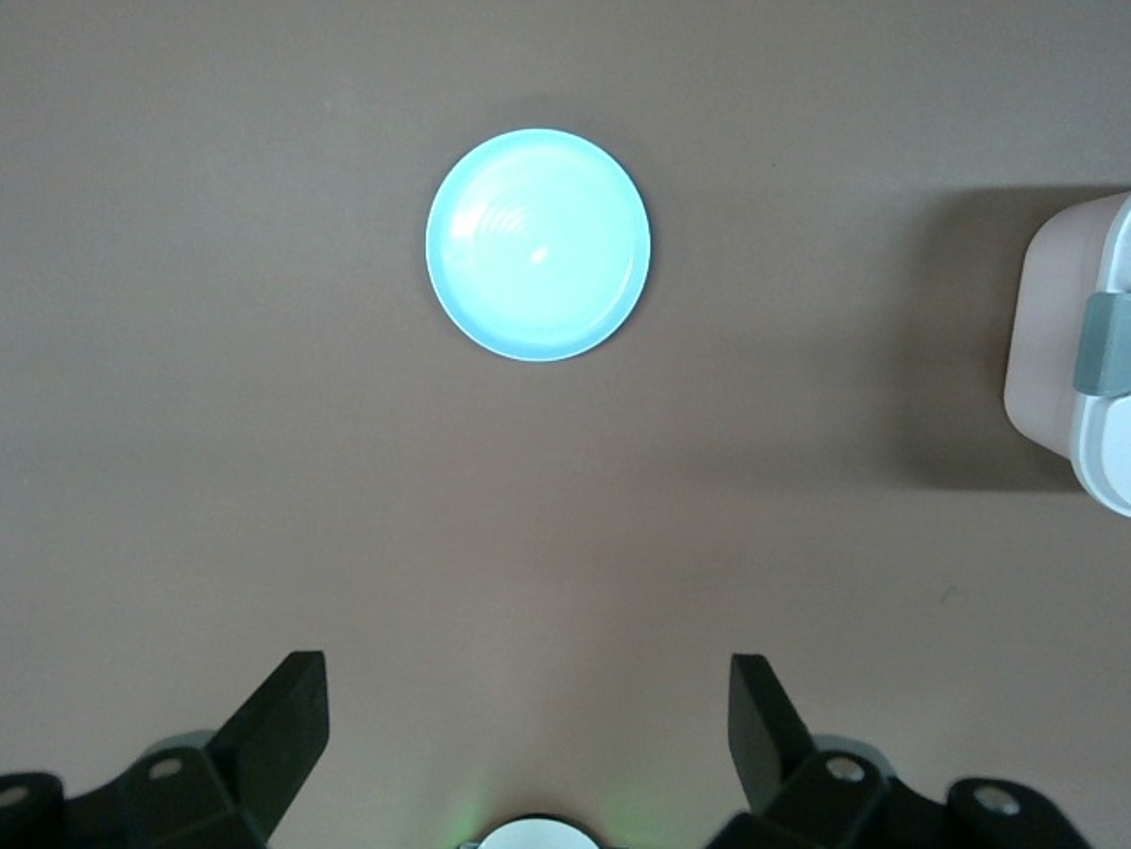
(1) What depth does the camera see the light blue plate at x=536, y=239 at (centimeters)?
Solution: 57.0 cm
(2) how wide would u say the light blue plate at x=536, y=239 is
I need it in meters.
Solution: 0.184 m
